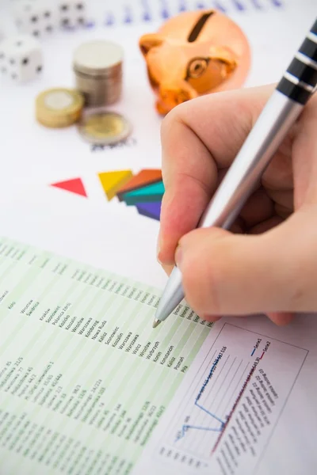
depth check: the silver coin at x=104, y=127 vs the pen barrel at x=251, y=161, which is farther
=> The silver coin.
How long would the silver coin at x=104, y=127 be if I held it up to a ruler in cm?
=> 2.6 centimetres.
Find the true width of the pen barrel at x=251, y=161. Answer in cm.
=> 1.1 centimetres.
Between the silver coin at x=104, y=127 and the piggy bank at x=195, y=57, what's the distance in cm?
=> 5.5 centimetres.
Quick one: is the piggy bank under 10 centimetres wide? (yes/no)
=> Yes.
